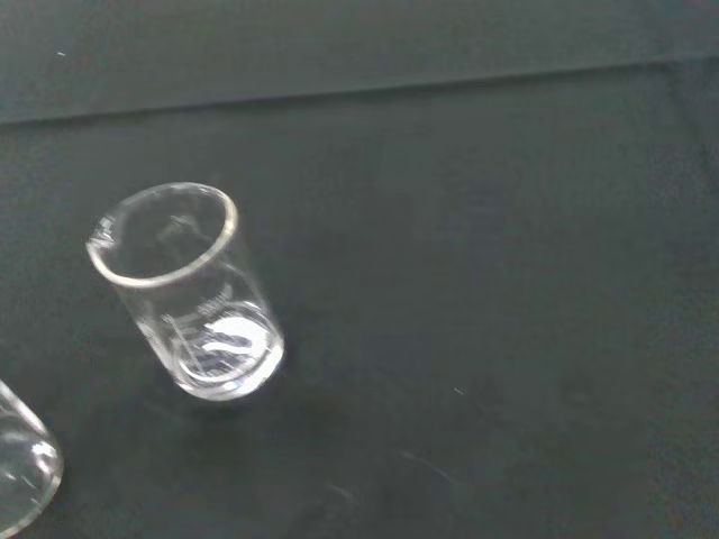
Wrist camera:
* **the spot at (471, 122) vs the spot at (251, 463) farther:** spot at (471, 122)
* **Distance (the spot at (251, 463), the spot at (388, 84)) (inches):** 12.8
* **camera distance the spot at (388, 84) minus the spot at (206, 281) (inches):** 8.9
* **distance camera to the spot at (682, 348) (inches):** 13.5
